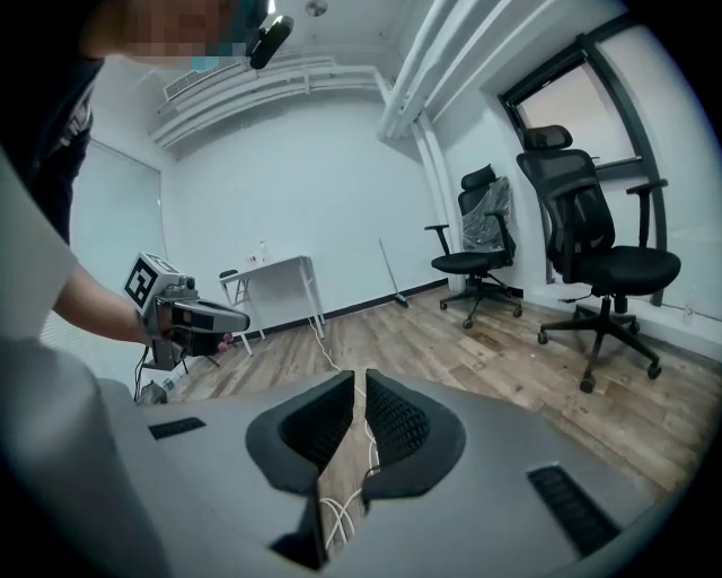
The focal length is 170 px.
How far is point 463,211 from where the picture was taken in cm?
138.9

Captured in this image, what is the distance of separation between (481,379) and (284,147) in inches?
106.00

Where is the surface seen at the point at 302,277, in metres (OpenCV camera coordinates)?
(-0.466, -0.080, 1.414)

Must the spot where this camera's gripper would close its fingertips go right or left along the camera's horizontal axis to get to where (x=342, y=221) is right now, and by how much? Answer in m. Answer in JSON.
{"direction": "left", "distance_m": 0.163}

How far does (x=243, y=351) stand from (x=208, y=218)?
161.1 centimetres

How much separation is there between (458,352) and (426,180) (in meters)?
2.07

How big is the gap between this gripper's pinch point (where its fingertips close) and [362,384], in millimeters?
856

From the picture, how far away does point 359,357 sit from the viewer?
1093mm

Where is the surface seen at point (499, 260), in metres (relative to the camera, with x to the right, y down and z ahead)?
(0.925, -0.172, 0.921)

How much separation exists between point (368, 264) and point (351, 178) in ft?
3.35

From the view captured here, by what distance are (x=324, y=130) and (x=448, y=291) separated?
8.097 ft

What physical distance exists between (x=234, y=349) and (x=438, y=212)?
273.3 cm

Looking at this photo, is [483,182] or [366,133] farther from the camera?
[366,133]

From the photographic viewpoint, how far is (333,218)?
1.81 meters

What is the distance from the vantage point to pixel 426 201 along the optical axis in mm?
1946

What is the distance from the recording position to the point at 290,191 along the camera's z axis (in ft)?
5.55

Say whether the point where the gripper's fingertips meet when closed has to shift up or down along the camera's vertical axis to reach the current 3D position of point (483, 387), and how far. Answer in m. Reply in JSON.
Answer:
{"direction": "down", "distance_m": 0.381}

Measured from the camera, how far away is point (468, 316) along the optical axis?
1.06 m

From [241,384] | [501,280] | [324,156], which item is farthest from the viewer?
[324,156]

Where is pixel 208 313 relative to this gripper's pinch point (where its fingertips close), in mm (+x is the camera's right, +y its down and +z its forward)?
(-191, -18, 76)

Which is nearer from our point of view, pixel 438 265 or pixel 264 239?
pixel 438 265

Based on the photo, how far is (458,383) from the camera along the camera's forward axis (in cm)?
65.1

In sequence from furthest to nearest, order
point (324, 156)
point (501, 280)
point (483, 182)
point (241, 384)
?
point (324, 156)
point (501, 280)
point (483, 182)
point (241, 384)

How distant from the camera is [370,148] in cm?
174.6

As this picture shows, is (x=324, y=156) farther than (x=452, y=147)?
Yes

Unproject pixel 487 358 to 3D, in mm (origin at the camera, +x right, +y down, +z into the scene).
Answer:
(680, 375, 724)

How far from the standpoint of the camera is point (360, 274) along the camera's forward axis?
6.420 ft
